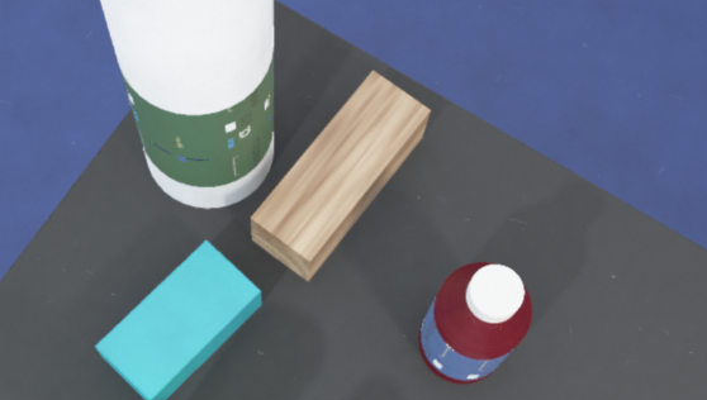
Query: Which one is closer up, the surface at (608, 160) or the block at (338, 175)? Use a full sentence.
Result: Of the surface at (608, 160) and the block at (338, 175), the lower depth value goes to the block at (338, 175).
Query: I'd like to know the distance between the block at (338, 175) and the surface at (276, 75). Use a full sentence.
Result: As the crow flies, the block at (338, 175) to the surface at (276, 75) is 4.4in.
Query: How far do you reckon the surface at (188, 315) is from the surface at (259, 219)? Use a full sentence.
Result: The 3D distance between the surface at (188, 315) and the surface at (259, 219) comes to 3.0in.
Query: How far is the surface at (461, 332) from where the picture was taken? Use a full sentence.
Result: Looking through the camera, the surface at (461, 332) is about 25.6in away.
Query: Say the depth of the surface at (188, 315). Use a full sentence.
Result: From the look of it, the surface at (188, 315) is 27.8in from the camera.
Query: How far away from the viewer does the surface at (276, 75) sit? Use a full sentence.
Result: Measured from the camera, the surface at (276, 75) is 31.7in away.
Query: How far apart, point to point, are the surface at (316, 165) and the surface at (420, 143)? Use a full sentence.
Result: The distance from the surface at (316, 165) to the surface at (420, 143) is 3.7in.
